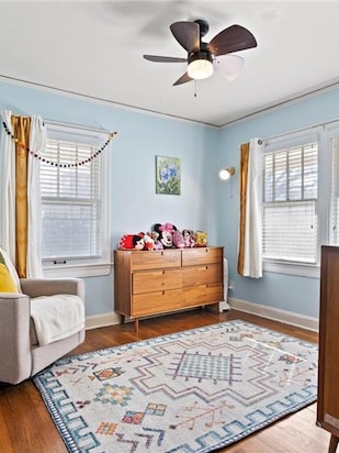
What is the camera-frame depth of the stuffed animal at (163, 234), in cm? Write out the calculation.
Edges: (160, 223), (160, 248)
True size across the view ≈ 29.9 cm
Size in pixels = 248 - 223 = 25 px
Focal length ≈ 340 px
Depth = focal length * true size / size in pixels = 340 * 29.9 / 25 = 406.6 cm
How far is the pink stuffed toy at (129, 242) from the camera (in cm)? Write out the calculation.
Edges: (118, 244), (144, 243)
True size across the view ≈ 29.0 cm
Size in pixels = sqrt((144 - 118)^2 + (244 - 243)^2) = 26 px
Depth = focal length * true size / size in pixels = 340 * 29.0 / 26 = 379.2 cm
